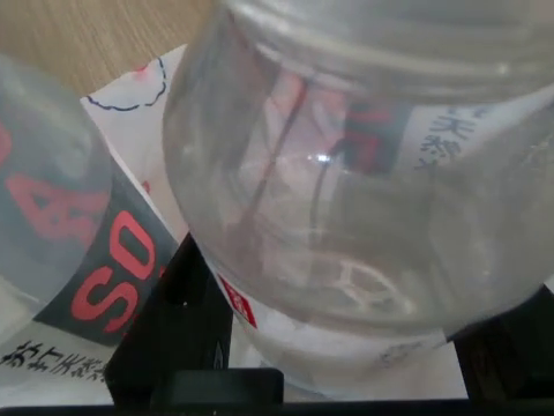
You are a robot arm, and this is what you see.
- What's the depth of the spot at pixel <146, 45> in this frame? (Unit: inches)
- Looks like 12.5 in.
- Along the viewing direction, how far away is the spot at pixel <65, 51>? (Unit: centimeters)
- The depth is 32.3 cm.
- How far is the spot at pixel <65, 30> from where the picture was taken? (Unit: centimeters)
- The depth is 33.7 cm.
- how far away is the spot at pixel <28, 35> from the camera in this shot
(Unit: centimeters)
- Looks like 33.8 cm.
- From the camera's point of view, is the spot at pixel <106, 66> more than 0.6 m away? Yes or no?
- No
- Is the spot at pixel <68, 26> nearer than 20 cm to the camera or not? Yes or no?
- No
